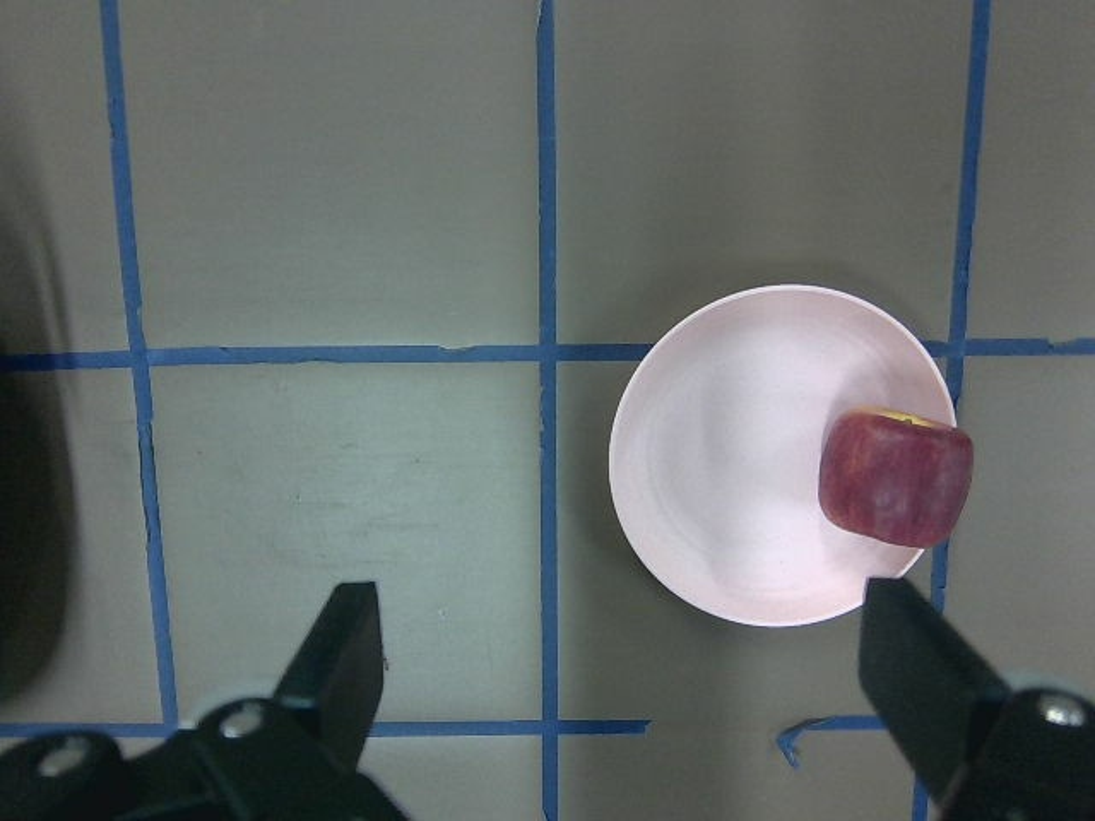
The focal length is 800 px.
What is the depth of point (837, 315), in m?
0.443
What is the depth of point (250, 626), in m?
0.489
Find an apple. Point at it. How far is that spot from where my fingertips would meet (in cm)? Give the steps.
Where the fingertips would meet: at (619, 601), depth ≈ 15.9 cm
Apple: at (895, 474), depth ≈ 40.2 cm
Forward = object depth - fingertip depth = 40.2 - 15.9 = 24.3 cm
Right of the fingertips ≈ 15.6 cm
Down from the fingertips ≈ -0.5 cm
Total distance = sqrt(forward^2 + right^2 + down^2) = sqrt(24.3^2 + 15.6^2 + (-0.5)^2) = 28.9 cm
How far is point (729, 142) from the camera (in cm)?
44.7
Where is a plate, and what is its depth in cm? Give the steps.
Location: (731, 402)
Edges: (736, 621), (816, 287)
Apparent size = sqrt((816 - 736)^2 + (621 - 287)^2) = 343 px
Physical size ≈ 19.5 cm
Distance = focal length * physical size / apparent size = 800 * 19.5 / 343 = 45.5 cm
